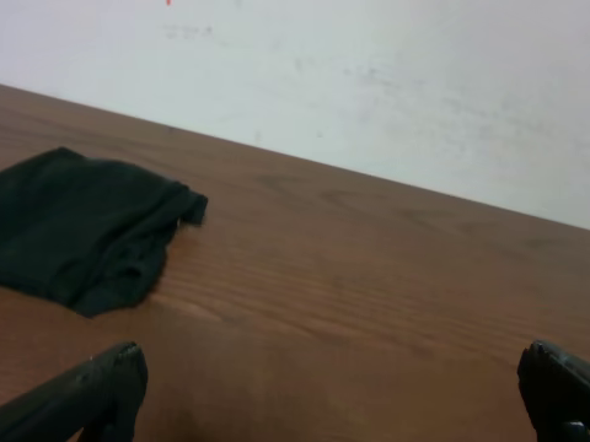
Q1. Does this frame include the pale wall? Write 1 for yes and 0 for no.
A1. 1

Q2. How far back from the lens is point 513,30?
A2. Roughly 505 millimeters

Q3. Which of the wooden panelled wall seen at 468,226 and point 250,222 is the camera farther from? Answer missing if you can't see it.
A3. missing

